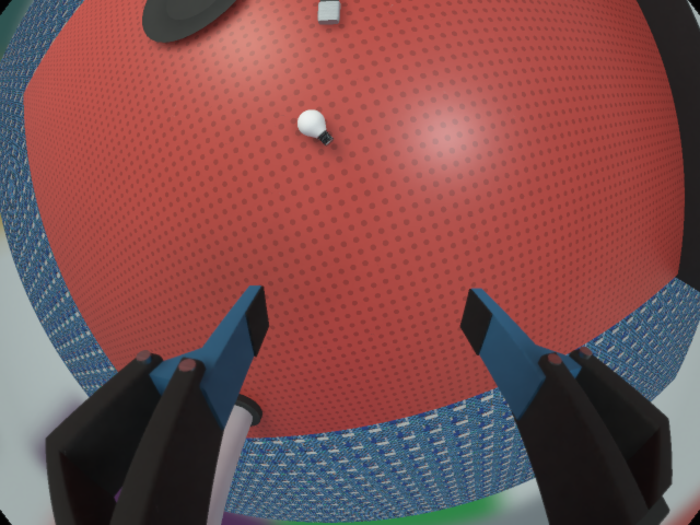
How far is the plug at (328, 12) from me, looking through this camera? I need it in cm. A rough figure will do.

Around 22 centimeters

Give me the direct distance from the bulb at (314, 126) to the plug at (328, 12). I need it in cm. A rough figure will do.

Around 16 centimeters

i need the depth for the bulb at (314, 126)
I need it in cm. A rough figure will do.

Around 26 centimeters

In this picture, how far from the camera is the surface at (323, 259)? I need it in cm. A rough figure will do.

Around 34 centimeters

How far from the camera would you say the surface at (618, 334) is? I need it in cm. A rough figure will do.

Around 137 centimeters

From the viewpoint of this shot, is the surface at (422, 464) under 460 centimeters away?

Yep

